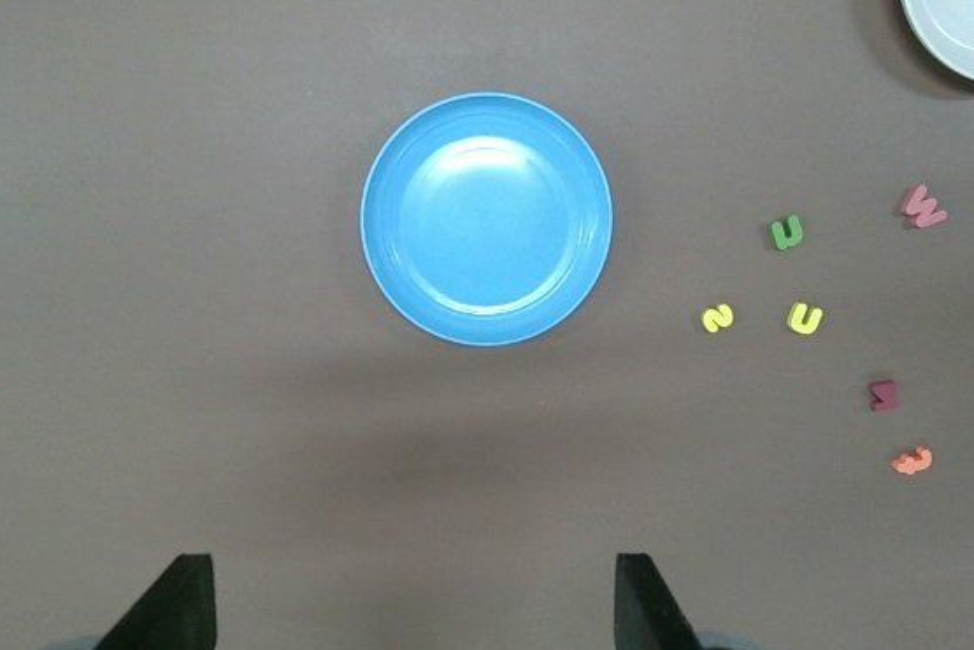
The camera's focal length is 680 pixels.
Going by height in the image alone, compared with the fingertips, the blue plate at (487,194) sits higher.
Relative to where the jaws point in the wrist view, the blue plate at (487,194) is 122 mm up.
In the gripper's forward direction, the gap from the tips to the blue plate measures 395 mm.
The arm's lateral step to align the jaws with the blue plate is 31 mm to the right.
